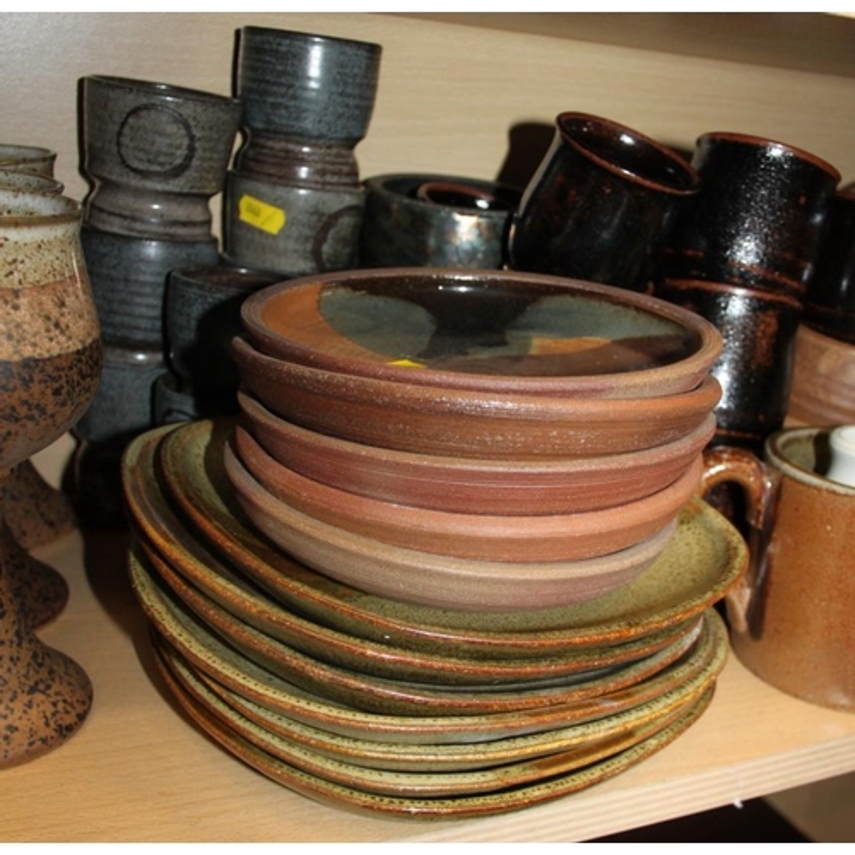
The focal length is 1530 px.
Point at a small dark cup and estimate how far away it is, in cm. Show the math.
Position in the image: (601, 204)
Endpoints: (515, 269), (667, 147)
Size in the image = sqrt((667 - 515)**2 + (269 - 147)**2) = 195 px
Physical size ~ 9.9 cm
Depth = focal length * physical size / size in the image = 1530 * 9.9 / 195 = 77.7 cm
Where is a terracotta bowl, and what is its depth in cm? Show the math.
Position in the image: (469, 414)
Endpoints: (247, 387), (691, 431)
Size in the image = sqrt((691 - 247)**2 + (431 - 387)**2) = 446 px
Physical size ~ 16.7 cm
Depth = focal length * physical size / size in the image = 1530 * 16.7 / 446 = 57.3 cm
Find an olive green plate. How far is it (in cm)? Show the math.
Position in the image: (423, 626)
Endpoints: (125, 467), (715, 601)
Size in the image = sqrt((715 - 125)**2 + (601 - 467)**2) = 605 px
Physical size ~ 25.1 cm
Depth = focal length * physical size / size in the image = 1530 * 25.1 / 605 = 63.5 cm
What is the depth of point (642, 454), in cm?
58.9
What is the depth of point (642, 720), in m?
0.624
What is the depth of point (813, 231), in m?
0.797
